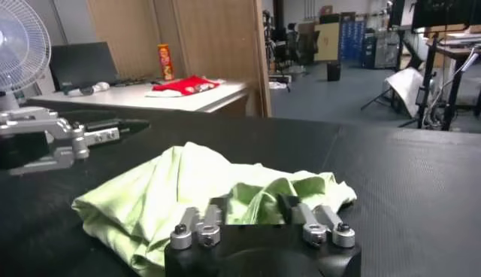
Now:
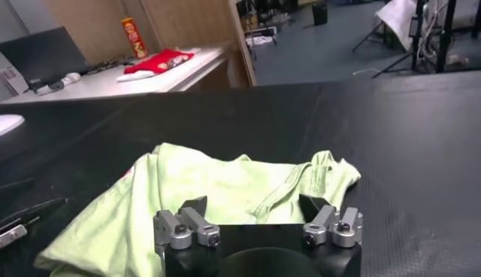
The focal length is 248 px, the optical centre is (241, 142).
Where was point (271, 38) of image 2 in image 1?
[285, 85]
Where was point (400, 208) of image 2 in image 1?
[409, 227]
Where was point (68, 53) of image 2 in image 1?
[103, 65]
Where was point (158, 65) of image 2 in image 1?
[186, 88]
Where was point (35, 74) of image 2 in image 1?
[68, 78]
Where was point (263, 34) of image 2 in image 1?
[278, 80]
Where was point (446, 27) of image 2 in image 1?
[451, 102]
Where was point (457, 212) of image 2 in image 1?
[458, 237]
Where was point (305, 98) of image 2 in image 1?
[324, 134]
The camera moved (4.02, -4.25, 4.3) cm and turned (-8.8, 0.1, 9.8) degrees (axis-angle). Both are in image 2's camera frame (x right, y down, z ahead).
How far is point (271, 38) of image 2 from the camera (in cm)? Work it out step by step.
Match in image 1: (285, 85)
Lens distortion: small
With the camera's turn undone = (285, 85) rotated by (8.8, -0.1, -9.8) degrees = (273, 36)
Parallax in x = 273 - 271 = 2 px, too small to triangulate
Depth ≈ 441.4 cm
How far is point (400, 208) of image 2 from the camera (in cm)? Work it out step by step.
Match in image 1: (409, 227)
Lens distortion: small
With the camera's turn undone = (409, 227) rotated by (8.8, -0.1, -9.8) degrees = (412, 158)
Parallax in y = 158 - 208 = -50 px
Pixels from centre = 158 - 142 = 16 px
Depth = (focal length × move down - pixels from centre × move ahead) / parallax = (248 × (-4.25) - 16 × 4.3) / (-50) = (-1054 - 68.8) / (-50) = -1122.8 / (-50) = 22.5 cm
